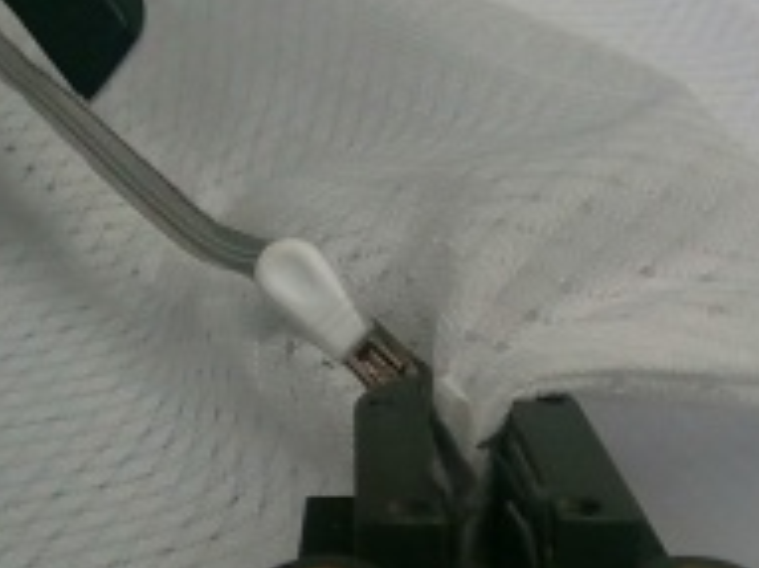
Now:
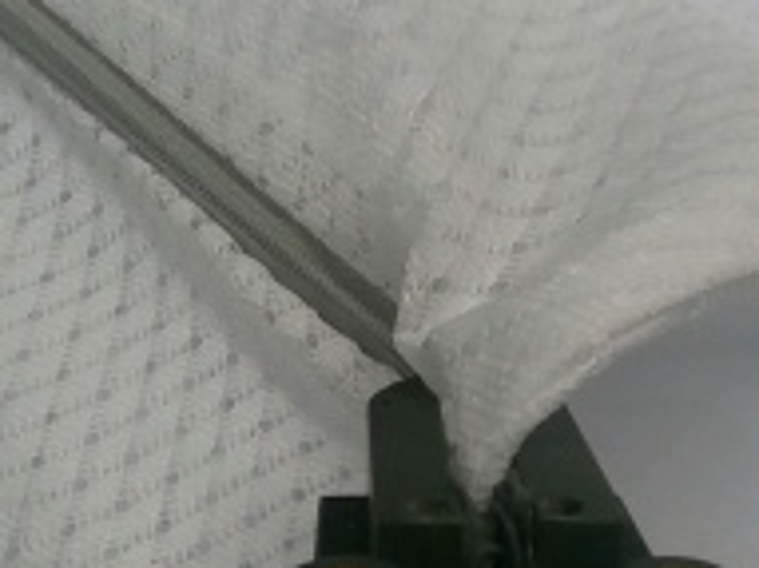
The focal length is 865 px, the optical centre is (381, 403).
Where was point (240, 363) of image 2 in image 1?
hidden
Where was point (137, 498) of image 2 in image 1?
out of view
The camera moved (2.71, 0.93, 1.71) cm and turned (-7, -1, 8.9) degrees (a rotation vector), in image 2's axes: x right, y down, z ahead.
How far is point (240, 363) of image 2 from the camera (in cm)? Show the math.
Same point in image 1: hidden, so can't triangulate
Depth by eye ≈ 14.2 cm
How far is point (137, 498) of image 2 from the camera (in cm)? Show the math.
Same point in image 1: out of view, so can't triangulate
Depth by eye ≈ 13.1 cm
